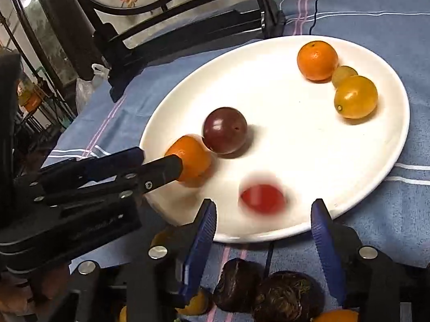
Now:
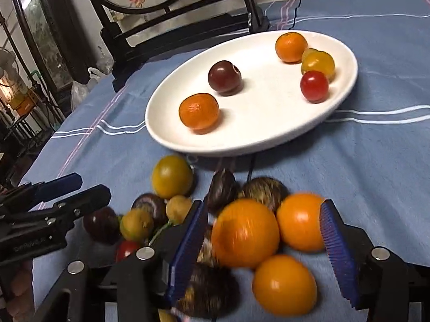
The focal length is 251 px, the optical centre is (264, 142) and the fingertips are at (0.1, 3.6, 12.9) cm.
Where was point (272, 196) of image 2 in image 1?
[299, 308]
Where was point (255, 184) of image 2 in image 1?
[278, 289]
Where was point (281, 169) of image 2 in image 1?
[309, 251]
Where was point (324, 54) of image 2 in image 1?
[364, 81]
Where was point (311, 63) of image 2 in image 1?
[348, 95]
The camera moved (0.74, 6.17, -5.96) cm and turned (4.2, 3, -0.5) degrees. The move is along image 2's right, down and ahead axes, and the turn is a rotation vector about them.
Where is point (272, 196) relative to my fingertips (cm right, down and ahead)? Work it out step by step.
Same point in image 1: (299, 308)
Lens distortion: too large to triangulate
Depth ~ 16.9 cm
Right of the camera ~ 0.6 cm
Down from the camera ~ 3.8 cm
Offset = (right, down, depth) - fingertips = (0.6, 3.8, 16.9) - (0.1, 3.6, 12.9) = (0.5, 0.2, 4.0) cm
Would closing now pinch that exact spot? no
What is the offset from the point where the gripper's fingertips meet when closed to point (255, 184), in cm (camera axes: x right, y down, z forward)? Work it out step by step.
Same point in image 1: (278, 289)
Lens distortion: too large to triangulate
Depth ~ 18.0 cm
Right of the camera = (x - centre x) * depth / focal length = (255 - 264) * 18.0 / 251 = -0.6 cm
Down from the camera = (y - centre y) * depth / focal length = (184 - 142) * 18.0 / 251 = 3.0 cm
Offset = (right, down, depth) - fingertips = (-0.6, 3.0, 18.0) - (0.1, 3.6, 12.9) = (-0.7, -0.6, 5.1) cm
Would closing now pinch that exact spot? no
